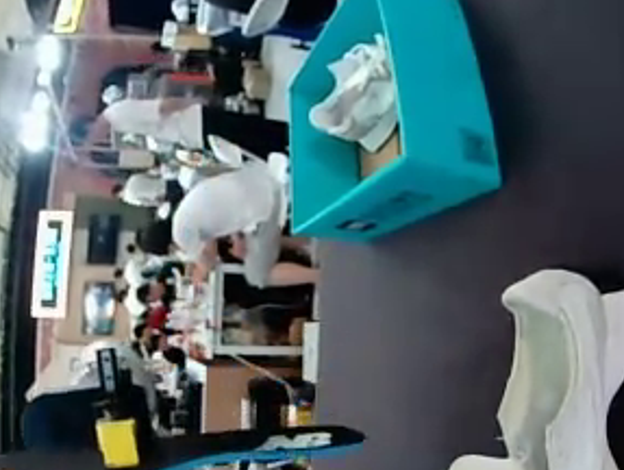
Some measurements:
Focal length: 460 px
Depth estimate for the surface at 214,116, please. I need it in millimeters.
around 2733 millimeters
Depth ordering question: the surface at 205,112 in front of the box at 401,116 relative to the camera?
no
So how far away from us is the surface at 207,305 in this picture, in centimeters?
around 267.2 centimeters
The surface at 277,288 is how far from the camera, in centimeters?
around 289.1 centimeters
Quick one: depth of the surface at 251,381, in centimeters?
around 265.9 centimeters
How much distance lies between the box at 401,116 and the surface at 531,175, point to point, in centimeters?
around 15.7 centimeters
